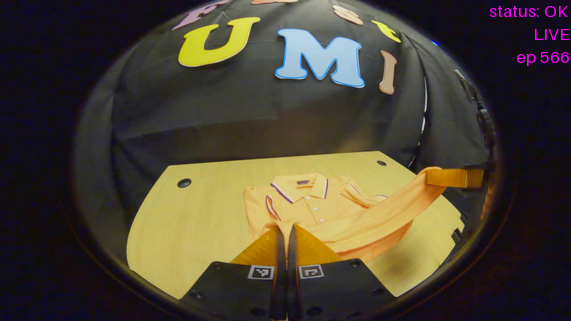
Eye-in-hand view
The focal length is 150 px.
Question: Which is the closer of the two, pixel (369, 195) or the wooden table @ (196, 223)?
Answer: the wooden table @ (196, 223)

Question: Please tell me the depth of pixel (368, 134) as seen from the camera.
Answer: about 64 cm

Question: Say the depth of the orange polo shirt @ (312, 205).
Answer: about 37 cm

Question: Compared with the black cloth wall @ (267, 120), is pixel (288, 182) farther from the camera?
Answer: no

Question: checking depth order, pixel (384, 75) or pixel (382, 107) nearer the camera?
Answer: pixel (384, 75)

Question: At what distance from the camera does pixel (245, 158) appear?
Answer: about 59 cm

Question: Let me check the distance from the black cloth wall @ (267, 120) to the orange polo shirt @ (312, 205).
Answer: about 38 cm

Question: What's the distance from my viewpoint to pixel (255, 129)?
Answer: about 54 cm

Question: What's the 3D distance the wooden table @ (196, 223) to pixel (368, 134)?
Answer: about 83 cm

